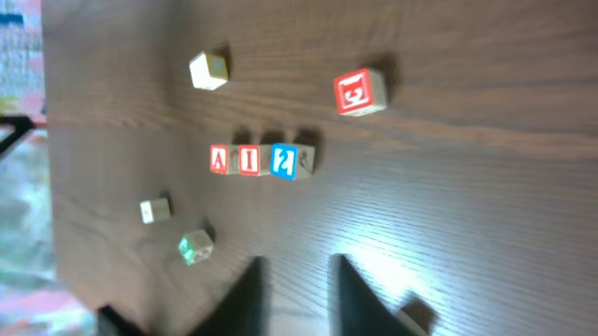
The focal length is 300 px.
Find out if pixel (75, 286) is farther than 2 m from the camera

no

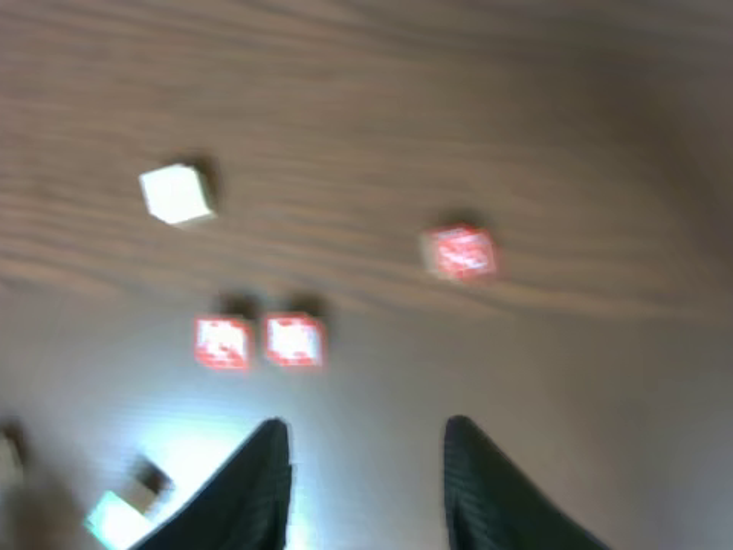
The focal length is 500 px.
Find out if pixel (637, 217) is farther than 0.9 m from the camera

no

